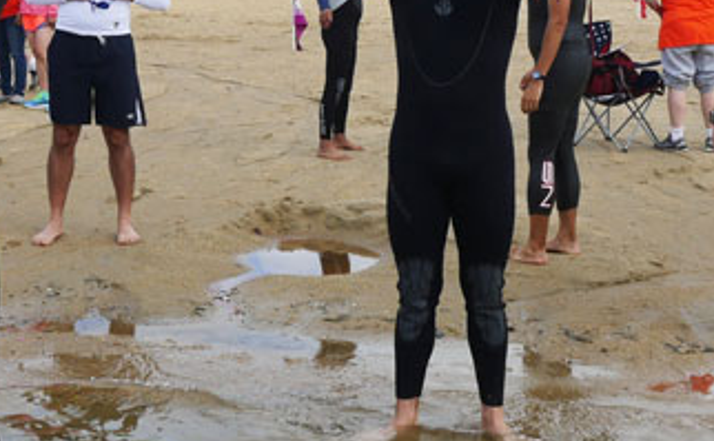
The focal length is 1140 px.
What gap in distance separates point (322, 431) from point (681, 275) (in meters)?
3.00

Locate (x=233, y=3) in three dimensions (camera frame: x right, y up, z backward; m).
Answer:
(-3.62, 6.38, -32.87)

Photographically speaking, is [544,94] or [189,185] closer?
[544,94]

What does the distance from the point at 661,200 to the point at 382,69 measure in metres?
7.96

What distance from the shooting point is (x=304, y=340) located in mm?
5719

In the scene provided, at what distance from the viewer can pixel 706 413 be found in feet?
15.7

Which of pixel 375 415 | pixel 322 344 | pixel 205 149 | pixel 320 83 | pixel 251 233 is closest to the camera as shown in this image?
pixel 375 415

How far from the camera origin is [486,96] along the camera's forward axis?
13.5ft

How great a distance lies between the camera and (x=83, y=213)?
7.84 meters

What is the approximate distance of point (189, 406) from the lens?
186 inches

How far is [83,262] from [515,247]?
266 cm

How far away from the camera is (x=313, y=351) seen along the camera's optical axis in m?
5.56

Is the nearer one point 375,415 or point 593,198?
point 375,415

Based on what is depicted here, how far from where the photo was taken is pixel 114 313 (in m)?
6.03

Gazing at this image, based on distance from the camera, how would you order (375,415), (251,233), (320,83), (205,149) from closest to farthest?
(375,415) < (251,233) < (205,149) < (320,83)

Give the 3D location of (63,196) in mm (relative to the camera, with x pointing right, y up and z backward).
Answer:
(-1879, 155, -7203)

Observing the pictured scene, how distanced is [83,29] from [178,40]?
14.1 meters

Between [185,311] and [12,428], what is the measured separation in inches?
69.3

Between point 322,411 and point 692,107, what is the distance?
919cm

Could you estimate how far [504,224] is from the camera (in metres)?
4.27

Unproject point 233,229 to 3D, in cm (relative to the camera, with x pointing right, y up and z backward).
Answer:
(-83, -6, -765)

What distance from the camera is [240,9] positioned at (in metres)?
29.7

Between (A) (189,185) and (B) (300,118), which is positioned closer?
(A) (189,185)
